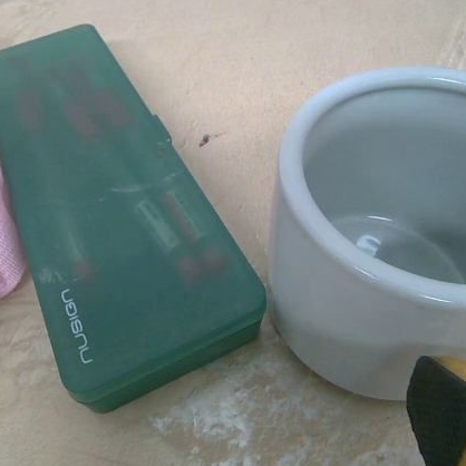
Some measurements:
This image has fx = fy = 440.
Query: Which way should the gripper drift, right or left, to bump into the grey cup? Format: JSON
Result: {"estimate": "right"}
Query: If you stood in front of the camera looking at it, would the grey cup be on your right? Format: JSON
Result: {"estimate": "no"}
